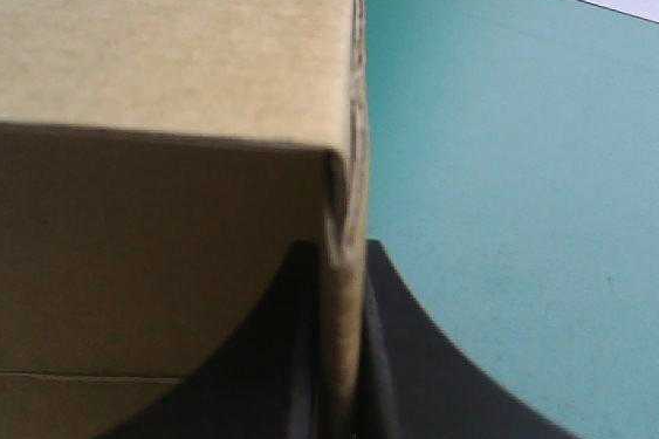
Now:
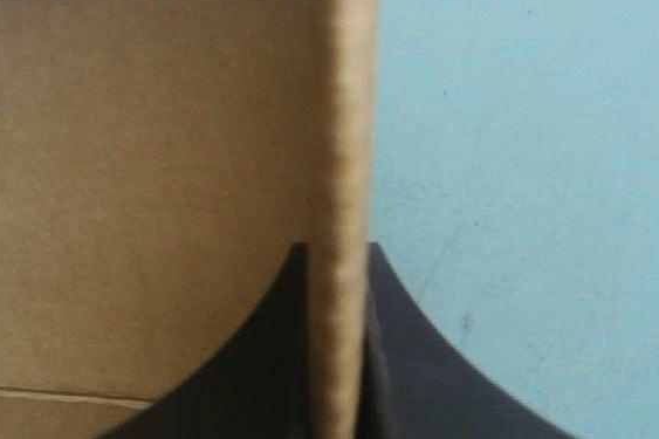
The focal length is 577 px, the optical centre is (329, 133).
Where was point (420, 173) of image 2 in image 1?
[567, 339]
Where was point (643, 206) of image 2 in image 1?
out of view
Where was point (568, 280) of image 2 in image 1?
out of view
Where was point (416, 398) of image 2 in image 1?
on the gripper
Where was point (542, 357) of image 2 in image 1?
out of view
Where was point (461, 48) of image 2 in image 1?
[627, 177]
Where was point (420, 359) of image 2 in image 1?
on the gripper
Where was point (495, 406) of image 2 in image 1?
on the gripper
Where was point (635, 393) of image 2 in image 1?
out of view
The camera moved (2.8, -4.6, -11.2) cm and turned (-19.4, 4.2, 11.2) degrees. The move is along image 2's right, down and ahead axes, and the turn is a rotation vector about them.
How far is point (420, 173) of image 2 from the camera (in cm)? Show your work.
Same point in image 1: (567, 339)
Lens distortion: small
Corrected for the turn = (567, 339) rotated by (19.4, -4.2, -11.2) degrees = (524, 92)
Shift in x = 524 - 420 = 104 px
Pixels from centre = 524 - 329 = 195 px
Depth = (focal length * move right - pixels from centre * move ahead) / shift = (577 * 2.8 - 195 * (-11.2)) / 104 = (1615.6 - (-2184)) / 104 = 3799.6 / 104 = 36.5 cm
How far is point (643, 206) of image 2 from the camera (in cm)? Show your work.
Same point in image 1: out of view, so can't triangulate
Estimated depth ~ 37.1 cm
